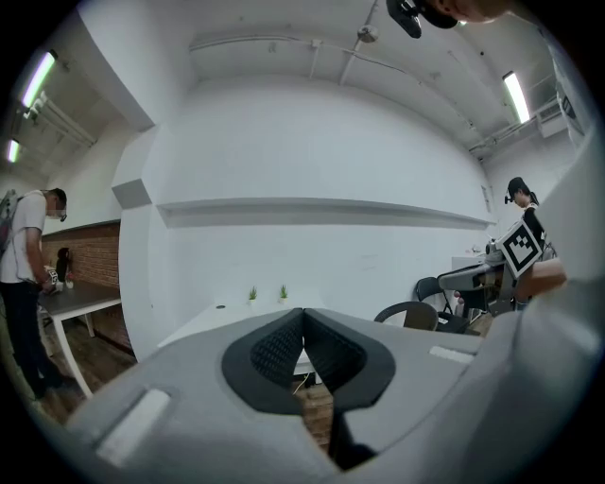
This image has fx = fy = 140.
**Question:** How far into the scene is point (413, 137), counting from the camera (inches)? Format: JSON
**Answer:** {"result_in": 48.3}

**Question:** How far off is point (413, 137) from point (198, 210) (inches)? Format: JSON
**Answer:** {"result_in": 94.3}

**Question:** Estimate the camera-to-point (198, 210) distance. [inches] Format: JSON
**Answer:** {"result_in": 38.7}

